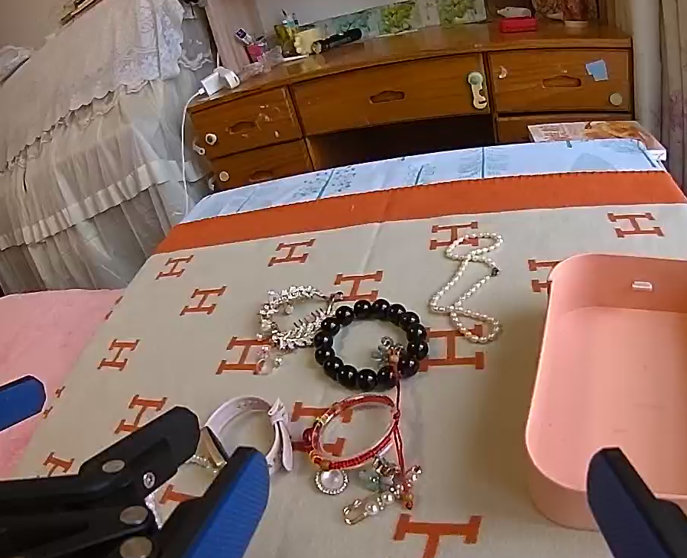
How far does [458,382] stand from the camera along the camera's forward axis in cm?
29.6

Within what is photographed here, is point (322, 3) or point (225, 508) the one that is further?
point (322, 3)

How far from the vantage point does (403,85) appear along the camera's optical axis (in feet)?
3.474

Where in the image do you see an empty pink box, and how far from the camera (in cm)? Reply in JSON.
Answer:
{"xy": [565, 506], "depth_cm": 18.0}

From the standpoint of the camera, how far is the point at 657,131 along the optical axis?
88.2cm

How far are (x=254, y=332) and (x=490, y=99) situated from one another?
0.868 m

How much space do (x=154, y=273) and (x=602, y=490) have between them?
58.2 cm

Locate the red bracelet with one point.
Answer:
[354, 429]

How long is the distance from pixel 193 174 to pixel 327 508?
134.3 centimetres

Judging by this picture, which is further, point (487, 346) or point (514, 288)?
point (514, 288)

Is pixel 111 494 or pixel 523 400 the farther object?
pixel 523 400

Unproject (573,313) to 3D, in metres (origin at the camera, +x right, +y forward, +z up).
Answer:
(0.164, 0.305, -0.023)

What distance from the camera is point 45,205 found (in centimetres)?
154.2

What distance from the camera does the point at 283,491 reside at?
0.269 meters

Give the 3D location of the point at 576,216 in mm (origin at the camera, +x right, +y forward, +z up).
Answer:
(221, 408, 64)

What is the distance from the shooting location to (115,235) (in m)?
1.534

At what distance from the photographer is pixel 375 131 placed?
1.206 meters

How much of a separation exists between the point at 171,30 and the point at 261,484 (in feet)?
5.033

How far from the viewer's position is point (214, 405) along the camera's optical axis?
13.79 inches
